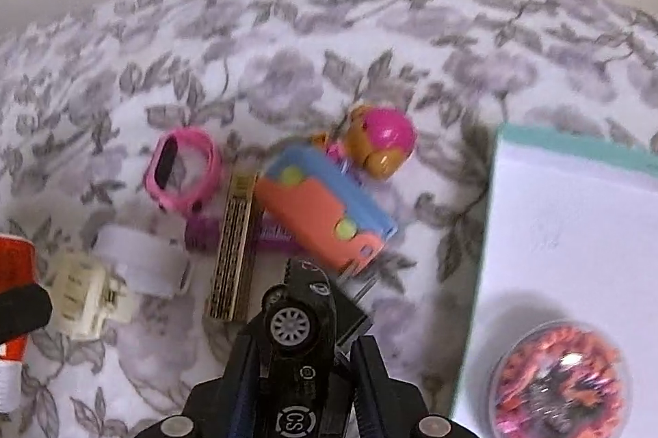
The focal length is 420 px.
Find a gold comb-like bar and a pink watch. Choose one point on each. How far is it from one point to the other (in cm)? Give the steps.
Gold comb-like bar: pixel (234, 255), depth ≈ 21.8 cm
Pink watch: pixel (183, 169), depth ≈ 28.8 cm
Offset across the image ≈ 7.5 cm
Depth offset = 28.8 - 21.8 = 7.0 cm
Distance = √(offset across the image² + depth offset²) = √(7.5² + 7.0²) = 10.3 cm
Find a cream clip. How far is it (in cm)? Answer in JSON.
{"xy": [84, 296], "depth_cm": 23.2}
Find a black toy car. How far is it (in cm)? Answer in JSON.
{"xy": [299, 385], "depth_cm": 10.3}
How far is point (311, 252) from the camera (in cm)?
21.7
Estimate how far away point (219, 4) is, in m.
0.388
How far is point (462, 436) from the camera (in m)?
0.074
